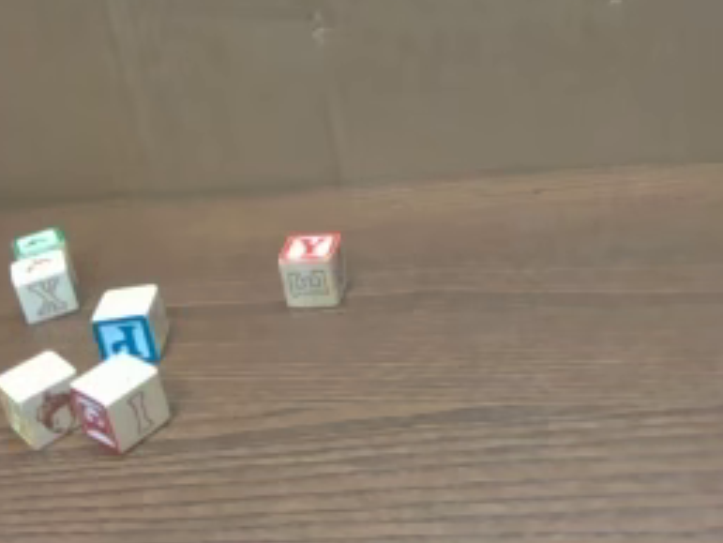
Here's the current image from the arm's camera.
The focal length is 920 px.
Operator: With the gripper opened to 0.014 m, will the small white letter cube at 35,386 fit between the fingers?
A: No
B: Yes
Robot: A: No
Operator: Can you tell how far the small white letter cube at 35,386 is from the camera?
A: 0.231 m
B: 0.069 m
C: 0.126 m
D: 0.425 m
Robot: D: 0.425 m
